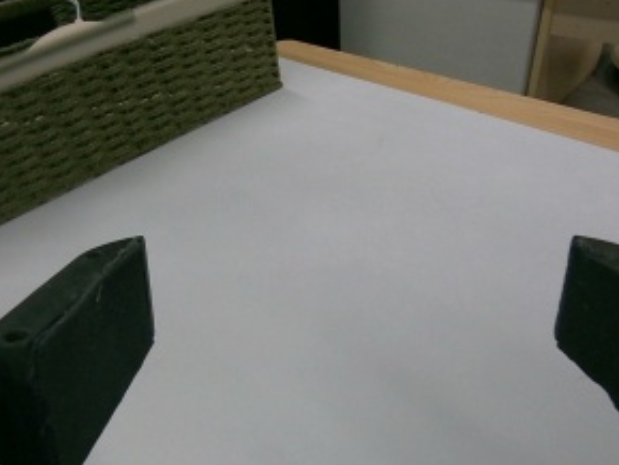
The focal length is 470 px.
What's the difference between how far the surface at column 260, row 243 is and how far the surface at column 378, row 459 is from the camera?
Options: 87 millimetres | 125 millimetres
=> 125 millimetres
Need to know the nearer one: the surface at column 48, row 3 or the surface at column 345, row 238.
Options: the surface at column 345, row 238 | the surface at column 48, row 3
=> the surface at column 345, row 238
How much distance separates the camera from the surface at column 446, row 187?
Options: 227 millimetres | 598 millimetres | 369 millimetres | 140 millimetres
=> 369 millimetres
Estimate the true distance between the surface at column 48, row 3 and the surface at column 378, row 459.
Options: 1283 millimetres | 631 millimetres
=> 631 millimetres
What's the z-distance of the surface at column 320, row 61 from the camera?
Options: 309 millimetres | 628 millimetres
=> 628 millimetres
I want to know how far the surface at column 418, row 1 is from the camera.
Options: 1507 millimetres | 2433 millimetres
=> 1507 millimetres
